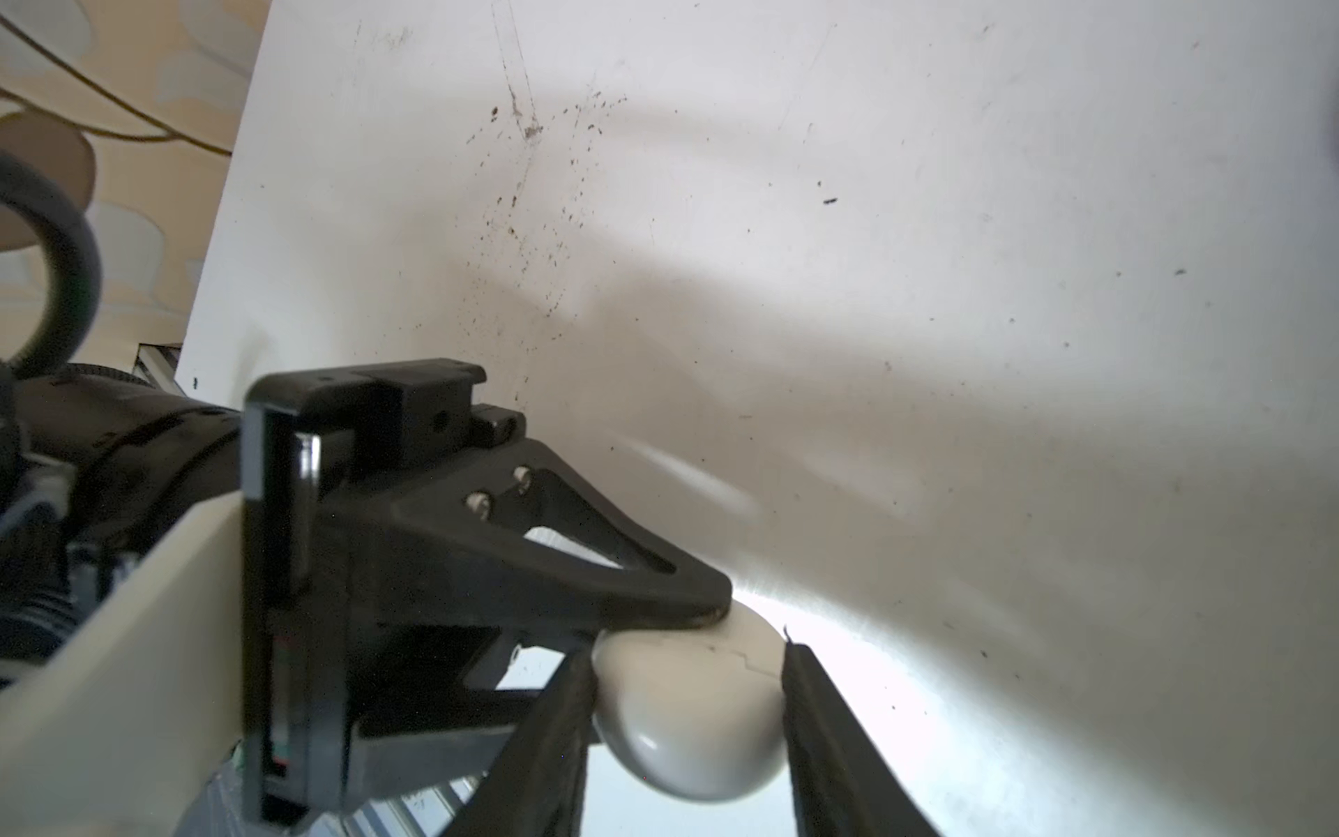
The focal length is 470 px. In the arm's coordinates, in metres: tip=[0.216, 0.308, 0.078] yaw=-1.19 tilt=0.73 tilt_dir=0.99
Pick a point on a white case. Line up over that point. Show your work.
White case: pixel (689, 747)
Going straight down, the gripper lands at: (682, 676)
Gap right in the picture ≈ 0.005 m
Gap up in the picture ≈ -0.009 m
Picture right, in the arm's axes = (cos(yaw), sin(yaw)) = (cos(-1.19), sin(-1.19)) = (0.372, -0.928)
Picture up, in the arm's axes = (-sin(yaw), cos(yaw)) = (0.928, 0.372)
Move = gap right × picture right + gap up × picture up = 0.005 × (0.372, -0.928) + (-0.009) × (0.928, 0.372) = (-0.006, -0.008) m
Target = tip + move = (0.216, 0.308) + (-0.006, -0.008) = (0.210, 0.300) m
Distance to move = √((-0.006)² + (-0.008)²) = 0.010 m
Lined up before moving (within 0.02 m)? 0.010 < 0.02, so yes
